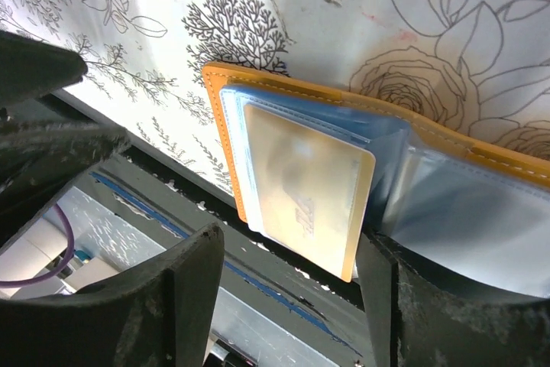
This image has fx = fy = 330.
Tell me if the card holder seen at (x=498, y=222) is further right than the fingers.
Yes.
